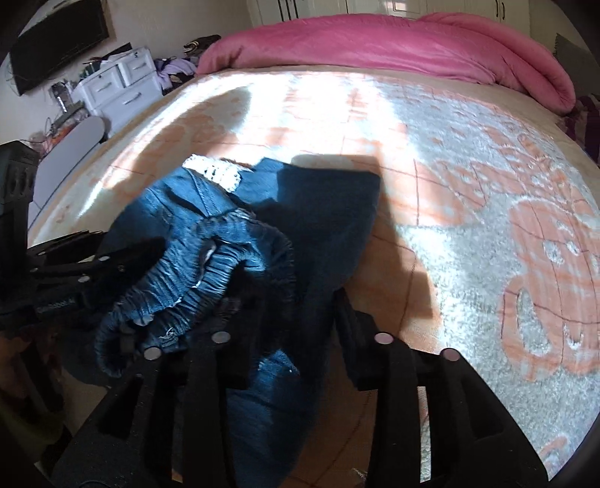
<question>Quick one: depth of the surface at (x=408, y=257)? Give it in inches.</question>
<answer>It's about 5.6 inches away.</answer>
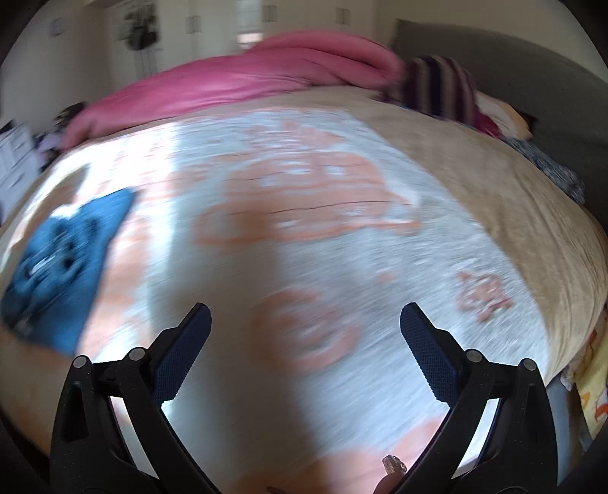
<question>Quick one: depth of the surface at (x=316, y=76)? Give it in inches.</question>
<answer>It's about 33.3 inches away.</answer>
